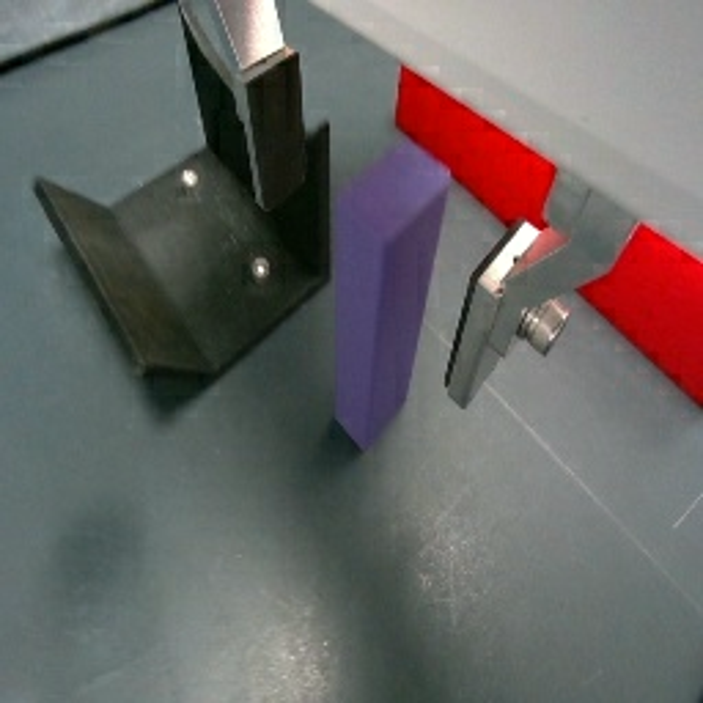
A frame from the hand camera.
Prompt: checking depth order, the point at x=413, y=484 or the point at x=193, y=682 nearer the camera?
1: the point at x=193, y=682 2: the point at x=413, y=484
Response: 1

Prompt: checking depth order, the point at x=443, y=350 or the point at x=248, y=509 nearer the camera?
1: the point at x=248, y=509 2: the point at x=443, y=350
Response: 1

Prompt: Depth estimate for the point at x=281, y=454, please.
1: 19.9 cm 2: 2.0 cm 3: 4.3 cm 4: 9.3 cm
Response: 1

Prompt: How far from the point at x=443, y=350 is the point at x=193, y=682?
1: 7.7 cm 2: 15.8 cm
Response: 2

